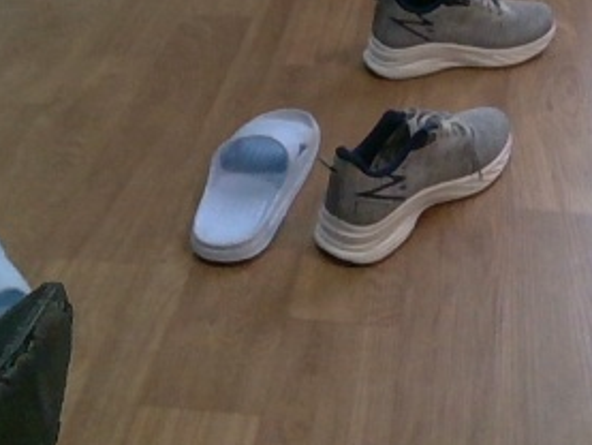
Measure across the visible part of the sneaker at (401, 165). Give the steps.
Real size ≈ 10.0 cm
Edge pixels: (375, 127), (429, 206)
Size in pixels = √((429 - 375)² + (206 - 127)²) = 96 px
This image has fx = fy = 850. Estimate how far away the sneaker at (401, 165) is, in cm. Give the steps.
Distance = focal length · real size / size in pixels = 850 · 10.0 / 96 = 88.5 cm
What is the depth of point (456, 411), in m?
0.69
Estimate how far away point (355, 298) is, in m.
0.81
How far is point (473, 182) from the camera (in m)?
0.92
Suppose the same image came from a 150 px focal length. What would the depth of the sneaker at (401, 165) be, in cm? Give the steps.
Distance = focal length · real size / size in pixels = 150 · 10.0 / 96 = 15.6 cm
